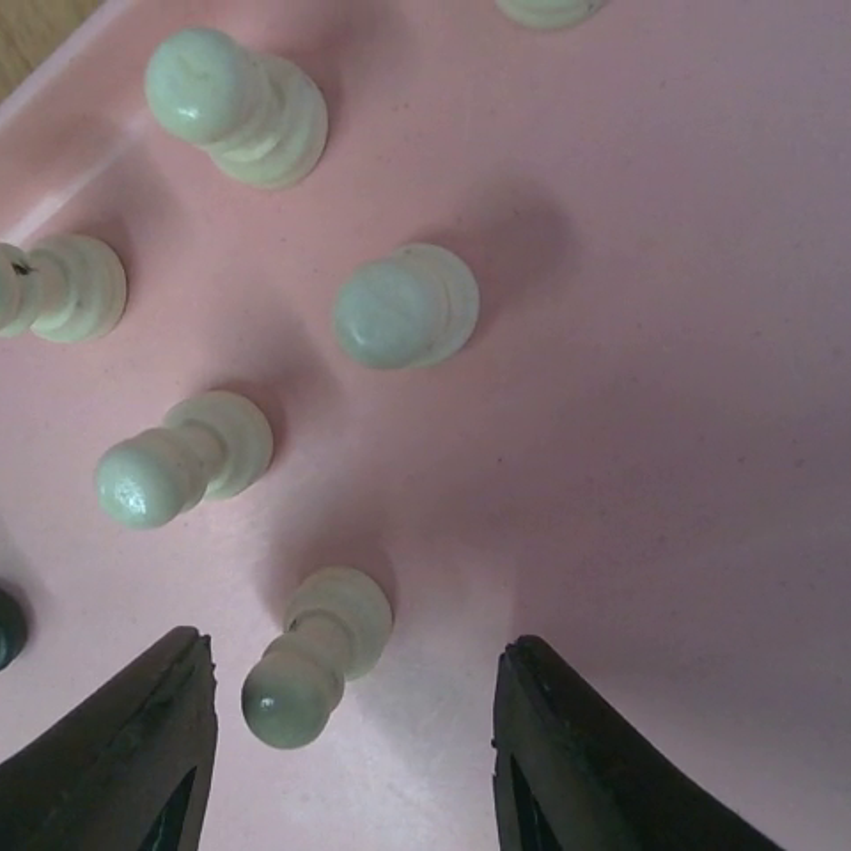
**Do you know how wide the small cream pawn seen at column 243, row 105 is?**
approximately 0.012 metres

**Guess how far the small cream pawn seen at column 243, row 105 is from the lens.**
approximately 0.072 metres

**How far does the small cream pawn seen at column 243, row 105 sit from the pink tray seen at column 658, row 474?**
approximately 0.068 metres

